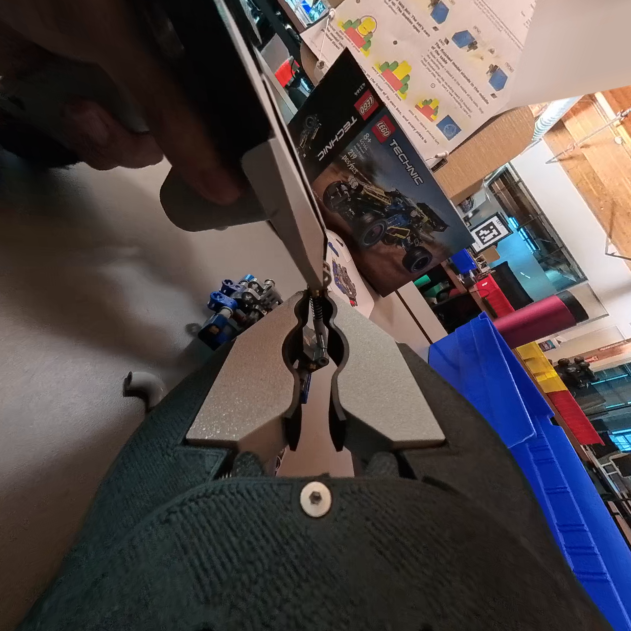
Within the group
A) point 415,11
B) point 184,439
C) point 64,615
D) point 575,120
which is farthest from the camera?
point 575,120

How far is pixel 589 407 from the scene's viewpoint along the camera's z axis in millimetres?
4836

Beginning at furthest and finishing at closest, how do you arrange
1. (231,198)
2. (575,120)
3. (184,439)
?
(575,120) > (231,198) > (184,439)

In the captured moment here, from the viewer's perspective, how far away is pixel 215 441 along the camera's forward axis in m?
0.063

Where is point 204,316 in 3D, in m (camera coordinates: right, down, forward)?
(-0.067, 0.001, 0.160)

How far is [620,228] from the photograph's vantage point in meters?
4.801

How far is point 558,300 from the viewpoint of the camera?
0.444 meters

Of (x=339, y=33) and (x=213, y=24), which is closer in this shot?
(x=213, y=24)

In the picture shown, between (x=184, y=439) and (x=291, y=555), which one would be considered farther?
(x=184, y=439)

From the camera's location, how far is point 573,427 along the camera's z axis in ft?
5.101

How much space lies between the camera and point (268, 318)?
107 millimetres

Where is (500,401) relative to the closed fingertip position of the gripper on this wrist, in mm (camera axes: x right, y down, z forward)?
(170, 93, 91)

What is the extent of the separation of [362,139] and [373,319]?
0.706 feet

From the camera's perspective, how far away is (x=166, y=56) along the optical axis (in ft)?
0.263

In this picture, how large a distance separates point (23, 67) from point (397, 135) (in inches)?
11.89

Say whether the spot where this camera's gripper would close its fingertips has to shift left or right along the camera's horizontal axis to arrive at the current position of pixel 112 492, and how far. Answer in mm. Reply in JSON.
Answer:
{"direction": "left", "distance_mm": 41}

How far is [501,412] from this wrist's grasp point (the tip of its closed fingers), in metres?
0.207

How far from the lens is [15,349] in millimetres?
95

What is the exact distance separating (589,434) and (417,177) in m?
2.091

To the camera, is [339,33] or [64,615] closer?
[64,615]

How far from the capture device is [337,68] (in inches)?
11.16

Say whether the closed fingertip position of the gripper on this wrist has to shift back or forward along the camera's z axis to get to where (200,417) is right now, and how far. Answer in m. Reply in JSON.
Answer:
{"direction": "back", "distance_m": 0.084}

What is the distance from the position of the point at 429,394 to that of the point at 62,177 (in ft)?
0.654

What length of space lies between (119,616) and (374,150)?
371 millimetres

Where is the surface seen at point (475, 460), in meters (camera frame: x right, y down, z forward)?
(0.036, 0.033, 0.060)

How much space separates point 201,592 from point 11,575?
0.081 metres

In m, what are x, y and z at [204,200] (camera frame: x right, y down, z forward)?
(-0.047, -0.048, 0.111)
